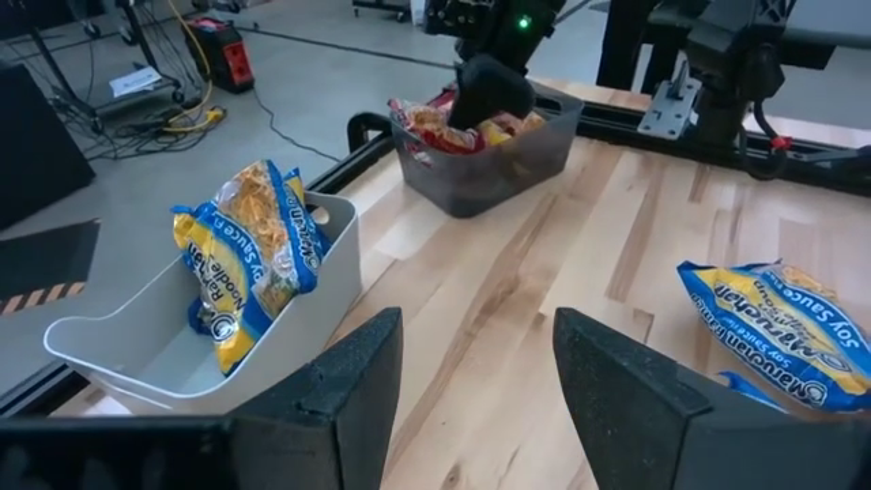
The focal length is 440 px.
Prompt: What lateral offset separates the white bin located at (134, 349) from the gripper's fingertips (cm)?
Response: Left by 23.4 cm

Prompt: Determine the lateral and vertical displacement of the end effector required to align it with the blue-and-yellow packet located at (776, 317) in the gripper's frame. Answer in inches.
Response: Right by 9.2 in and down by 3.9 in

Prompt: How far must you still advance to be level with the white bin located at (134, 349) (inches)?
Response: 7.0 in

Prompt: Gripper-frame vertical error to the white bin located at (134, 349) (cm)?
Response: Down by 12.2 cm

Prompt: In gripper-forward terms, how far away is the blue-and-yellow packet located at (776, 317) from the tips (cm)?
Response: 18.4 cm

